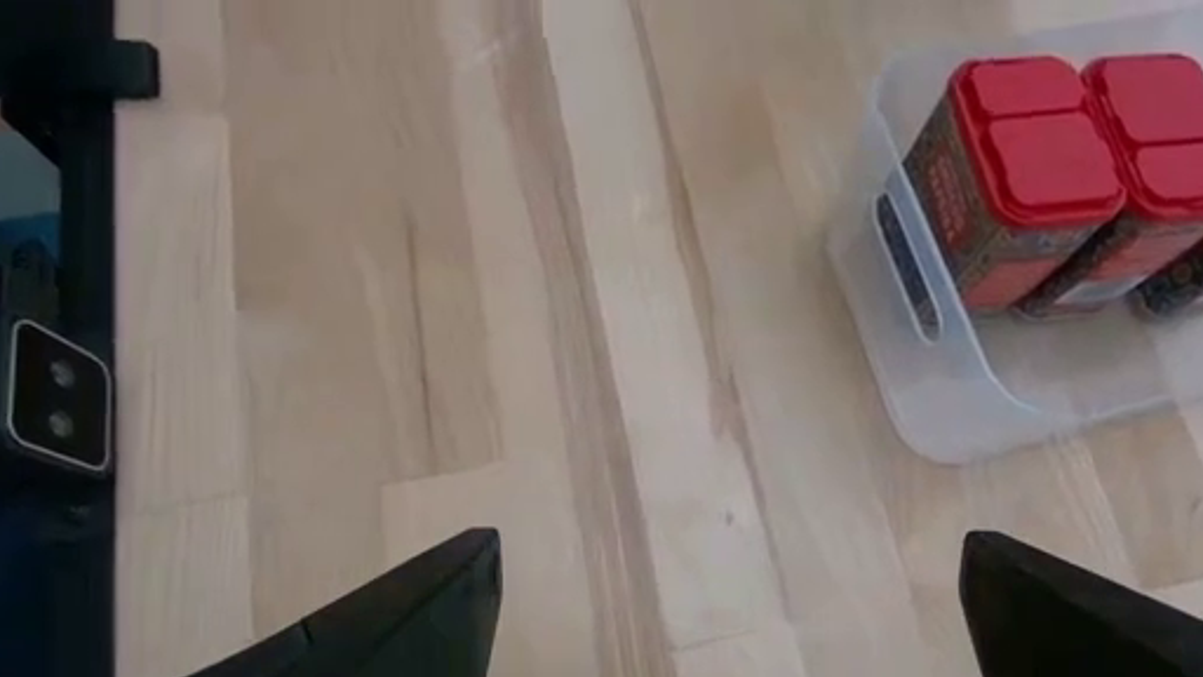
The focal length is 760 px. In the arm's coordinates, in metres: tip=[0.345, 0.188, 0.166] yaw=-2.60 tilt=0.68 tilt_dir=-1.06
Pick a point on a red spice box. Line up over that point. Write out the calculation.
Red spice box: at (1180, 163)
Spot straight below the gripper: (672, 626)
Error right in the picture: about 0.165 m
Error up in the picture: about 0.146 m
Picture right, in the arm's axes = (cos(yaw), sin(yaw)) = (cos(-2.60), sin(-2.60)) = (-0.857, -0.516)
Picture up, in the arm's axes = (-sin(yaw), cos(yaw)) = (0.516, -0.857)
Move = error right * picture right + error up * picture up = 0.165 * (-0.857, -0.516) + 0.146 * (0.516, -0.857) = (-0.066, -0.210) m
Target = tip + move = (0.345, 0.188) + (-0.066, -0.210) = (0.279, -0.022) m
Length of the move = sqrt((-0.066)^2 + (-0.210)^2) = 0.220 m
Already lined up (within 0.02 m)? 0.220 >= 0.02, so no
